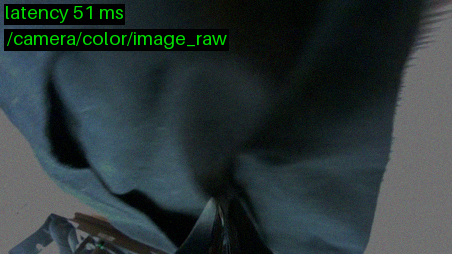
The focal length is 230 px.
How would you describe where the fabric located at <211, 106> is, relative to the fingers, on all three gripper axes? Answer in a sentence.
Your fingertips get to the fabric located at <211, 106> if you move the hand 0.6 cm to the left, 3.5 cm up and 3.0 cm forward.
